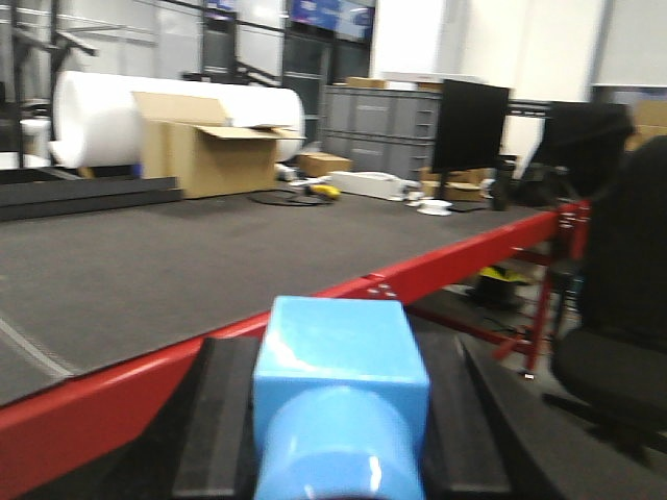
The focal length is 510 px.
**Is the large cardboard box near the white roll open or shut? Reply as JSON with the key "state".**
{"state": "open"}

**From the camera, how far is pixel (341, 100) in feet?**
I'd say 8.0 ft.

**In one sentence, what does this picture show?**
A bright blue object is held close to the camera in front of a dark-topped workbench with a red edge, with cardboard boxes, a large white roll, a monitor and a black chair around it.

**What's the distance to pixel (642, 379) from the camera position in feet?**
That's 3.9 ft.

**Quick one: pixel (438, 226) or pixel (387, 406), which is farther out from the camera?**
Pixel (438, 226) sits farther back.

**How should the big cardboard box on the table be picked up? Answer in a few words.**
By its sides, not the flaps

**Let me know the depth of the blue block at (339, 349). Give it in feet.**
About 0.3 ft from the camera.

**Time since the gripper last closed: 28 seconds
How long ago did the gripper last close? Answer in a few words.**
28 seconds ago

